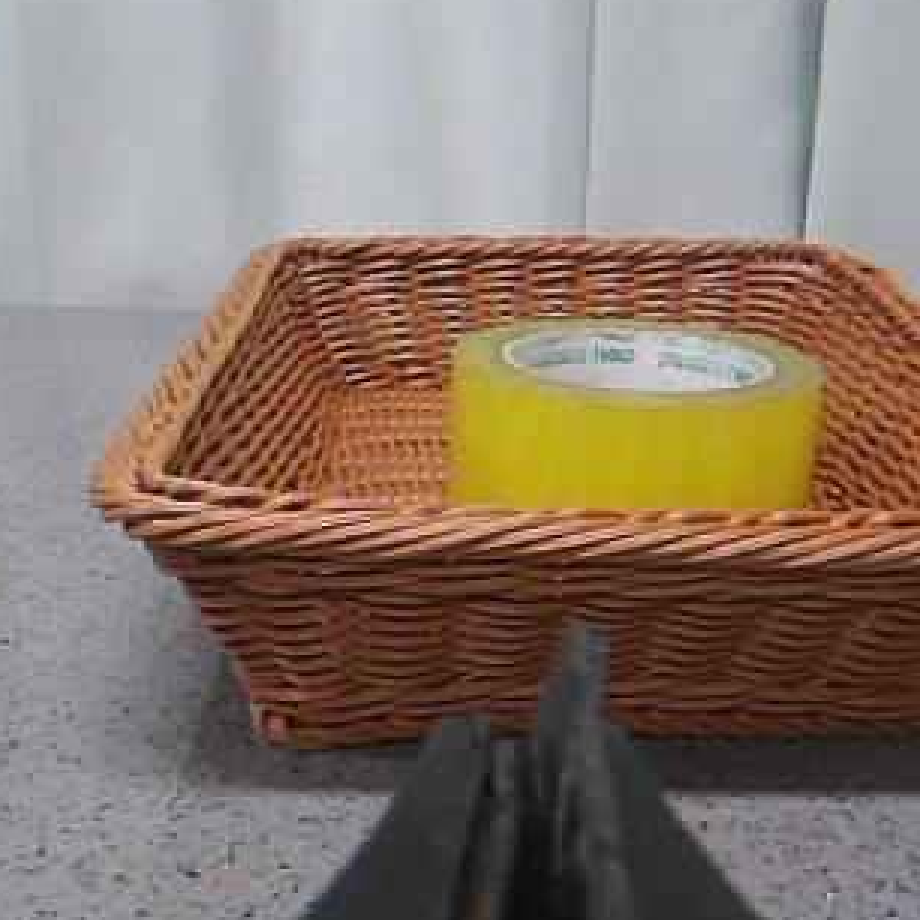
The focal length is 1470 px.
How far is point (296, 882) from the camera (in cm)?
29.1
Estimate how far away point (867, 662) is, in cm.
32.5
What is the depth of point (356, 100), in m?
0.75
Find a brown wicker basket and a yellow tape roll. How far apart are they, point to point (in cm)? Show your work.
Brown wicker basket: at (293, 497), depth ≈ 29.5 cm
Yellow tape roll: at (575, 413), depth ≈ 39.3 cm
Offset in the image plane ≈ 6.3 cm
Depth offset = 39.3 − 29.5 = 9.8 cm
Total distance = √(offset in the image plane² + depth offset²) = √(6.3² + 9.8²) = 11.7 cm
